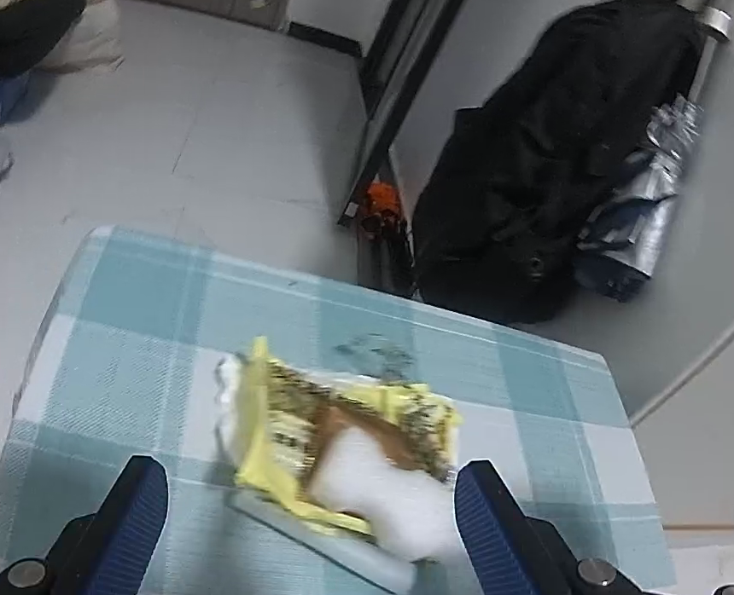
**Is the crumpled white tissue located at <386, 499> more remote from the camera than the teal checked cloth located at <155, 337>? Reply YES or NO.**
NO

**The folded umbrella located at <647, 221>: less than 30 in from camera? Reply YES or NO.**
YES

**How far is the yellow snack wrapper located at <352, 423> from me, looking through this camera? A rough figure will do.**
25 cm

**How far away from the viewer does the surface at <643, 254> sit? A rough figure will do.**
47 cm

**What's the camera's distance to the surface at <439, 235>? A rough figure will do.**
63 cm

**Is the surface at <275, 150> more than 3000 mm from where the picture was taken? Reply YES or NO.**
NO

